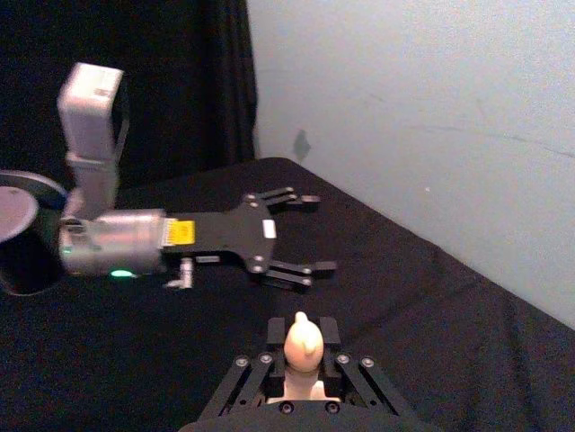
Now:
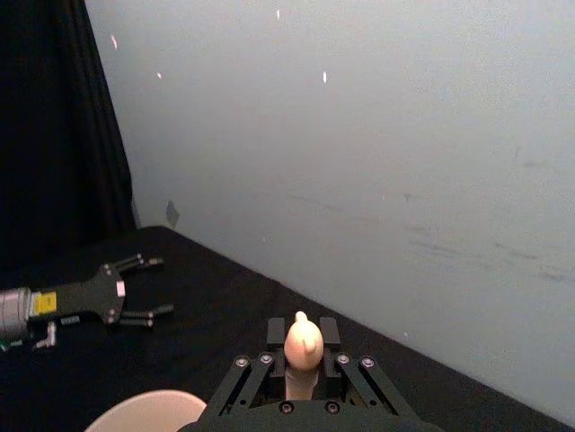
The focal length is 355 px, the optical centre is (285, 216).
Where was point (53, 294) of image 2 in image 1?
[190, 223]
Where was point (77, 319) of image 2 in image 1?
[216, 259]
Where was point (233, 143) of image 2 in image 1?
[410, 54]
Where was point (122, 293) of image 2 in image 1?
[271, 236]
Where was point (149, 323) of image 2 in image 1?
[305, 281]
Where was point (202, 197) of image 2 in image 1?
[346, 128]
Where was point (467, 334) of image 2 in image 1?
out of view
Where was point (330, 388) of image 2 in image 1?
on the gripper
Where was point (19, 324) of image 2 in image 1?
[151, 253]
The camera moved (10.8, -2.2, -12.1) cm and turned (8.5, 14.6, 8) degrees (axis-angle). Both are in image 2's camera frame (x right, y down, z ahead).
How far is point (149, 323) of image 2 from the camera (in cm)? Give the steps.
Same point in image 1: (305, 281)
Lens distortion: small
Without the rotation = (305, 281) rotated by (-8.5, -14.6, -8) degrees = (226, 342)
Parallax in x = 226 − 149 = 77 px
Pixels from centre = 226 − 285 = -59 px
Depth = (focal length × move right − pixels from centre × move ahead) ÷ parallax = (355 × 10.8 − (-59) × (-12.1)) ÷ 77 = (3834 − 713.9) ÷ 77 = 3120.1 ÷ 77 = 40.5 cm
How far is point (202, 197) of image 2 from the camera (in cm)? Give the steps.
Same point in image 1: (346, 128)
Lens distortion: small
Without the rotation = (346, 128) rotated by (-8.5, -14.6, -8) degrees = (246, 182)
Parallax in x = 246 − 202 = 44 px
Pixels from centre = 246 − 285 = -39 px
Depth = (focal length × move right − pixels from centre × move ahead) ÷ parallax = (355 × 10.8 − (-39) × (-12.1)) ÷ 44 = (3834 − 471.9) ÷ 44 = 3362.1 ÷ 44 = 76.4 cm
